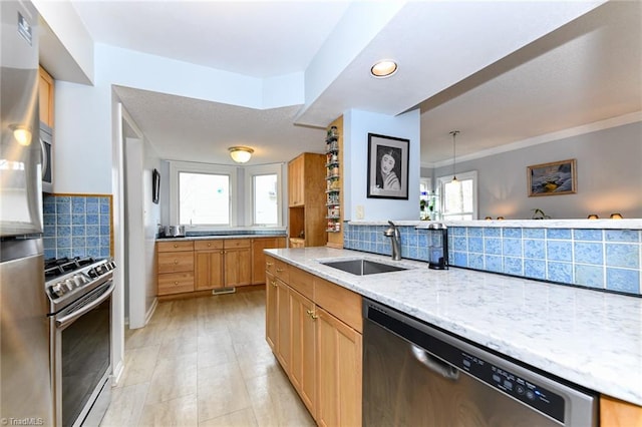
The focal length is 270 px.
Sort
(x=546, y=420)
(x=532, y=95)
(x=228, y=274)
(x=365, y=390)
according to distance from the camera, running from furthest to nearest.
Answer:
(x=228, y=274) → (x=532, y=95) → (x=365, y=390) → (x=546, y=420)

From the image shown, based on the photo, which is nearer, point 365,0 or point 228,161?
point 365,0

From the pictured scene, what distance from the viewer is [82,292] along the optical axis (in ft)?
4.53

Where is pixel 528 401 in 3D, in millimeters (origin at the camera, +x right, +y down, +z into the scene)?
(427, 388, 559)

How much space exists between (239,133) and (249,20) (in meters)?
1.53

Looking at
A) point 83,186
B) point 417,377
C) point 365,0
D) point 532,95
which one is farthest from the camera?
point 532,95

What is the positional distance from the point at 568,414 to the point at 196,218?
16.2 feet

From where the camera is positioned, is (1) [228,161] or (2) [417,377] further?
(1) [228,161]

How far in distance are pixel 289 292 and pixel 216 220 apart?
3.46 metres

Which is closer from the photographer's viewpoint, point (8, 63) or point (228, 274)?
point (8, 63)

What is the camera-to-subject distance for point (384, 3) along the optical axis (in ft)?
4.21

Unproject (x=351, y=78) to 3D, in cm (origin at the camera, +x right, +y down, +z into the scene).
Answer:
(20, -89, 178)

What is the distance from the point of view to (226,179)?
4918 mm

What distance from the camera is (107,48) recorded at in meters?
1.97

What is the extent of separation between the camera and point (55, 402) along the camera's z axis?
3.68 feet

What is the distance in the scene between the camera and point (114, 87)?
2.01 meters

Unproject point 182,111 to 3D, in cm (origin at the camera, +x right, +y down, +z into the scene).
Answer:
(-126, -92, 246)

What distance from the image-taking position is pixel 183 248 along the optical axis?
3.91m

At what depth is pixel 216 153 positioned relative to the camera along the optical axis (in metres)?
4.09

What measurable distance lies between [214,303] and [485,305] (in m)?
3.71

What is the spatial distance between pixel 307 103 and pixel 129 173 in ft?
6.62

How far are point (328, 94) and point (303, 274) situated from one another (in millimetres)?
1322

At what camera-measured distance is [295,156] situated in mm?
4305
